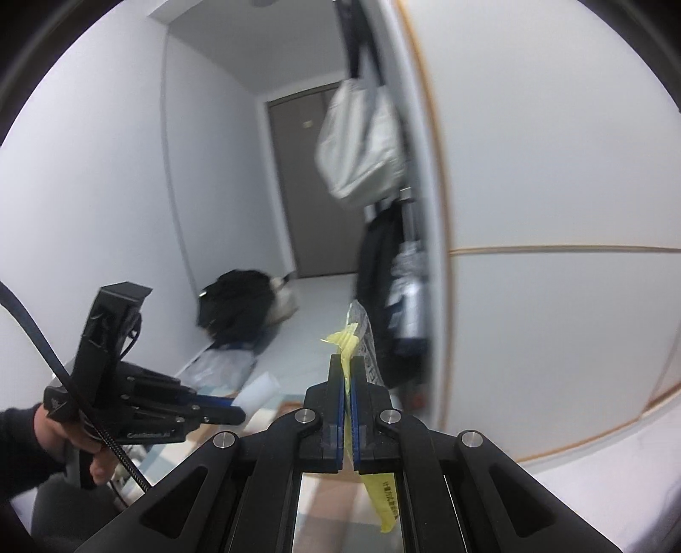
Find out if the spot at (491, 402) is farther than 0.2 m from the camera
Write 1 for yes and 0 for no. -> 1
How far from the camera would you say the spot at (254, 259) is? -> 2.09 m
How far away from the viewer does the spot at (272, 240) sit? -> 2.42 m
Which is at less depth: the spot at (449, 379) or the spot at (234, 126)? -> The spot at (449, 379)
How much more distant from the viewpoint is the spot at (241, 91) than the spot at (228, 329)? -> 0.56 m
